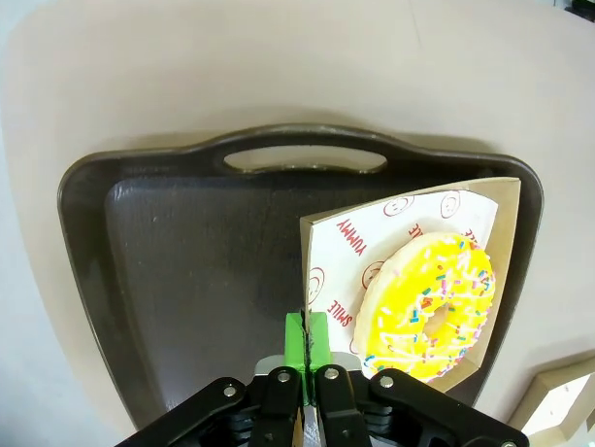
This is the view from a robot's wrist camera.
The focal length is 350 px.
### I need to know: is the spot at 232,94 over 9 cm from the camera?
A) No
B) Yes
B)

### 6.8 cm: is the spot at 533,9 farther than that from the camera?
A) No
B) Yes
B)

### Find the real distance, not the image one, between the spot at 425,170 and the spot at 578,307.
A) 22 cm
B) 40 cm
A)

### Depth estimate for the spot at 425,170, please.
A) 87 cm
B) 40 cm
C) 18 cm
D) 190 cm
C)

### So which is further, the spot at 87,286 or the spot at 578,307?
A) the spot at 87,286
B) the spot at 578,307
B)

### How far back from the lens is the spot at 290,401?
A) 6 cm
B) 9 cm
B)

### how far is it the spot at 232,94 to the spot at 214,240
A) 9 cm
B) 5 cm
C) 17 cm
A)

